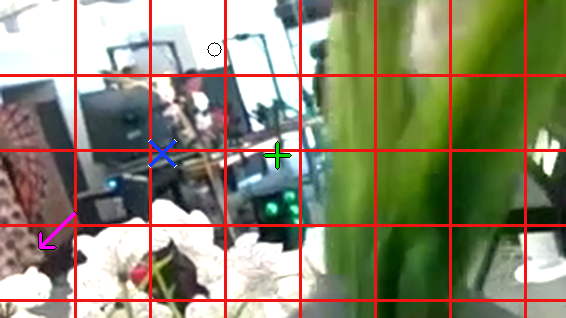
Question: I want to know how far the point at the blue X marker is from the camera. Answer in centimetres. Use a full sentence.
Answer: From the viewpoint of this photo, the point at the blue X marker is 479 centimeters away.

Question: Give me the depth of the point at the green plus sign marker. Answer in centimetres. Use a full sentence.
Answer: Along the camera's viewing axis, the point at the green plus sign marker is 512 centimeters out.

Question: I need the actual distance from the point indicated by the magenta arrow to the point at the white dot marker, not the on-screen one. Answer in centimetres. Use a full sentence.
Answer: The distance separating the point indicated by the magenta arrow and the point at the white dot marker is roughly 232 centimeters.

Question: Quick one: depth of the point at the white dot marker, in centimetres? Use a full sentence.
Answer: The image puts the point at the white dot marker at a depth of 533 centimeters.

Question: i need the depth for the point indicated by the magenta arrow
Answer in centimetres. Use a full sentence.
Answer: The point indicated by the magenta arrow sits 596 centimeters from the camera.

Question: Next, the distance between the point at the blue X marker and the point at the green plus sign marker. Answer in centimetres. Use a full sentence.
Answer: The point at the blue X marker and the point at the green plus sign marker are 86 centimeters apart.

